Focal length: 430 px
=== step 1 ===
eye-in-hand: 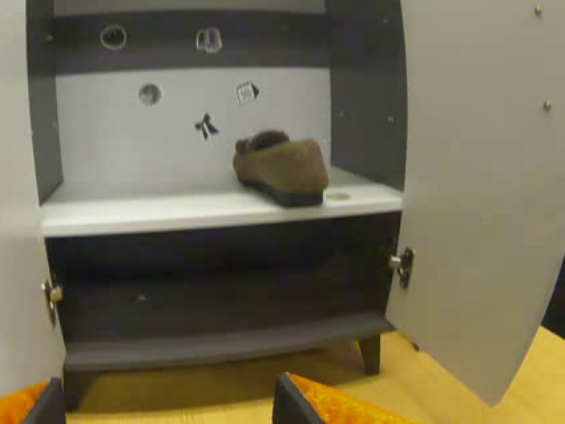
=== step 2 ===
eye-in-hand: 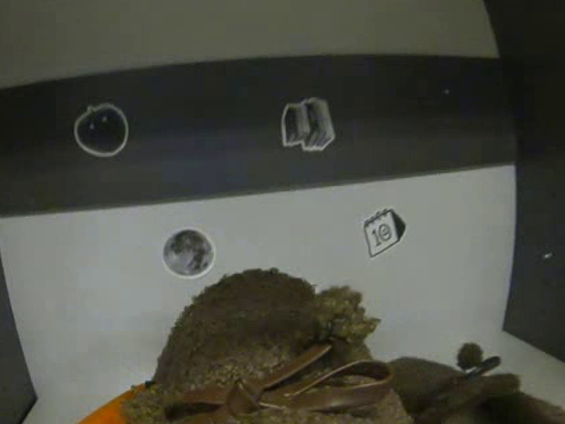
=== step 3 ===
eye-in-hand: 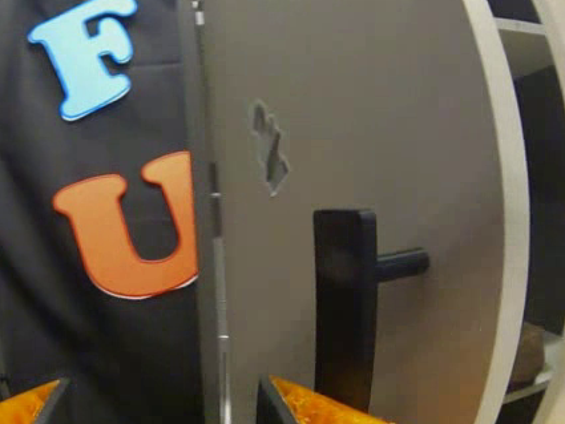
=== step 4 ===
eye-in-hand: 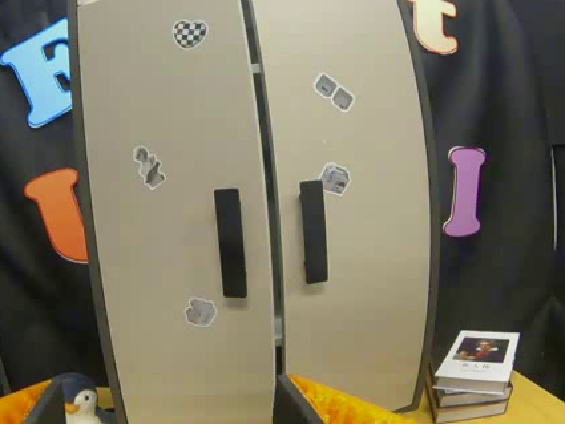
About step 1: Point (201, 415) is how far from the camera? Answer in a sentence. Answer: Along the camera's viewing axis, point (201, 415) is 0.514 m out.
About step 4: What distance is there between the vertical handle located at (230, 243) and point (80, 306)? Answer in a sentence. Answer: The distance of the vertical handle located at (230, 243) from point (80, 306) is about 0.887 m.
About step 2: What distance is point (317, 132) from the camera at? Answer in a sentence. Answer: Point (317, 132) lies at roughly 0.349 m from the camera.
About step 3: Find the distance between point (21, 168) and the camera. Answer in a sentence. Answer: The camera's distance to point (21, 168) comes out to 0.831 m.
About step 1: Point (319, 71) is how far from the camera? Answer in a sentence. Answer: From the lens, point (319, 71) is about 0.763 m away.
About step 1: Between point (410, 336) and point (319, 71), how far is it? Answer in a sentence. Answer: distance from point (319, 71) to point (410, 336) is roughly 0.545 m
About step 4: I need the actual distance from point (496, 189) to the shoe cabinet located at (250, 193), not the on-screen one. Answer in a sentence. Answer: The distance from point (496, 189) to the shoe cabinet located at (250, 193) is 0.942 m.
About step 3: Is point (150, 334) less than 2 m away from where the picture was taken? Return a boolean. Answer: True
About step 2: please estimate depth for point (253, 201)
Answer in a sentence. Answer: The image puts point (253, 201) at a depth of 0.343 m.
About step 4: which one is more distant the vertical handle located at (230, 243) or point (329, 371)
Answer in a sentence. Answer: Seen from the camera, of the vertical handle located at (230, 243) and point (329, 371) the further one is point (329, 371).
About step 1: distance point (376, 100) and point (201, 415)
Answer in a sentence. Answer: The estimated distance from point (201, 415) to point (376, 100) is 0.571 m.
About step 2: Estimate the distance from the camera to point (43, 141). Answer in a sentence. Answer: Point (43, 141) sits 0.291 m from the camera.
